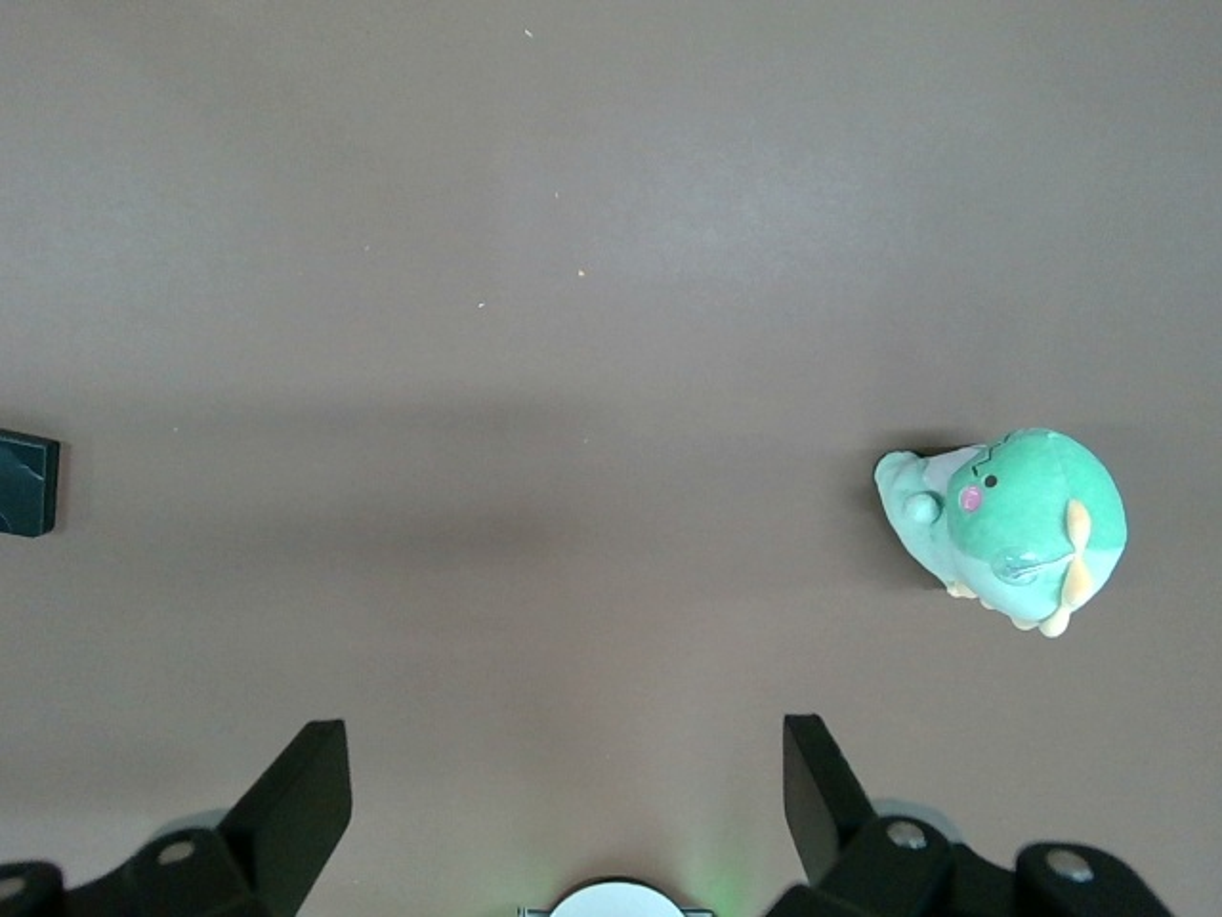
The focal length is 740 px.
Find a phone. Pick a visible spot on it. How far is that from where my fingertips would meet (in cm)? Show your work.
Where the fingertips would meet: pixel (566, 730), depth: about 16.4 cm
Phone: pixel (29, 484), depth: about 59.9 cm
Forward = object depth - fingertip depth = 59.9 - 16.4 = 43.5 cm
Right of the fingertips: about -46.9 cm
Down from the fingertips: about -4.1 cm
Straight-line distance = sqrt(forward^2 + right^2 + down^2) = sqrt(43.5^2 + (-46.9)^2 + (-4.1)^2) = 64.1 cm
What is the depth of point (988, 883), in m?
0.100
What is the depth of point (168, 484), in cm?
61.7
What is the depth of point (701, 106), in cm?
55.3
